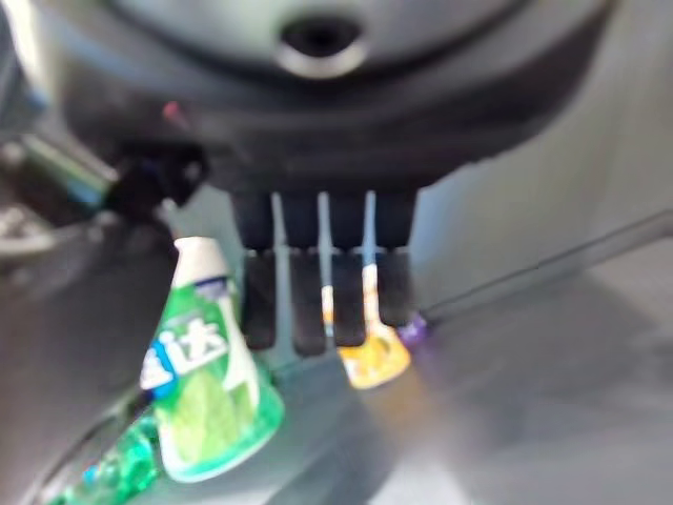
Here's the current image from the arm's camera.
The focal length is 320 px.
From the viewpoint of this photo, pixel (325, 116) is 5 centimeters away.
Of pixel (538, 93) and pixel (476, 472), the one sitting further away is pixel (476, 472).
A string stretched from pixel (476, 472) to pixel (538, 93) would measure 10 centimeters.
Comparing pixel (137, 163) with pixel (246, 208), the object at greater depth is pixel (246, 208).
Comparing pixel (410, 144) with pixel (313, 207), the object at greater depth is pixel (313, 207).
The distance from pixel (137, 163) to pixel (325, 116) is 4 centimeters.
